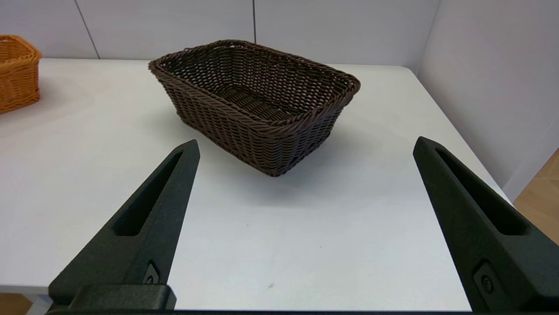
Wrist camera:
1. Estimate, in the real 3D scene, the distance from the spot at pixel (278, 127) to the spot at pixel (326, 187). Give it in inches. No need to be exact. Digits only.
4
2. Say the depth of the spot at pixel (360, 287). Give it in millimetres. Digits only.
250
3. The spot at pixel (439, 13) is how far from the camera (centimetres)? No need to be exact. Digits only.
61
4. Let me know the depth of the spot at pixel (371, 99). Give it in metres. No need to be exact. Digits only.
0.55
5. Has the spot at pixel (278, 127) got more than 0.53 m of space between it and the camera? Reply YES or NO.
NO.
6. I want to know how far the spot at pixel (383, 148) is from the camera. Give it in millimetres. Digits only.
420
